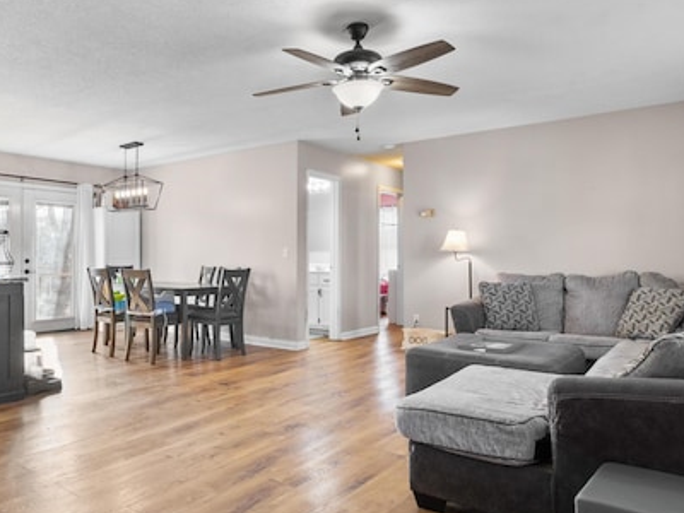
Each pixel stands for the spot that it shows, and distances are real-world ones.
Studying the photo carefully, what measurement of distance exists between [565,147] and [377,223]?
9.65ft

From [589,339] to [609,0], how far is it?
2450 mm

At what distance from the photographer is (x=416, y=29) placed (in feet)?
11.2

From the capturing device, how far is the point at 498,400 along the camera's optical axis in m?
2.36

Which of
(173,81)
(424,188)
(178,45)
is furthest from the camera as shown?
(424,188)

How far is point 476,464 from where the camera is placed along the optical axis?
219 centimetres

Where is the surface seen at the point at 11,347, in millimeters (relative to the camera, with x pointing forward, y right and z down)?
(3804, -2445, 676)

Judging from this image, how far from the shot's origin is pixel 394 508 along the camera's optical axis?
236 centimetres

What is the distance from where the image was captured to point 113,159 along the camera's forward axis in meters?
7.40

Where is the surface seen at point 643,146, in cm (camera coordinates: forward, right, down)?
(537, 271, -99)

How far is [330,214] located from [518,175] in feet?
8.02

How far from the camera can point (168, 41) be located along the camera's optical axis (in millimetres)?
3416

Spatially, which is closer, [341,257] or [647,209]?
[647,209]

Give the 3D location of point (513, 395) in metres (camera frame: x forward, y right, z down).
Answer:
(2.45, 0.73, 0.60)

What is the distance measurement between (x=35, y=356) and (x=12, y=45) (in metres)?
2.38

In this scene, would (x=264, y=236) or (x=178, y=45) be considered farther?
(x=264, y=236)

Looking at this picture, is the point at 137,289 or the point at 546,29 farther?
the point at 137,289

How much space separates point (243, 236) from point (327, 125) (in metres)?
1.95

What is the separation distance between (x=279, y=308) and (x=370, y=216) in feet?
6.90

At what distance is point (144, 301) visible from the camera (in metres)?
5.42

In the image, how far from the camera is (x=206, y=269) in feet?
22.3

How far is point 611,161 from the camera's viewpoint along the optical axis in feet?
18.0

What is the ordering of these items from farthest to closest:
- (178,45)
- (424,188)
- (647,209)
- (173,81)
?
(424,188) → (647,209) → (173,81) → (178,45)
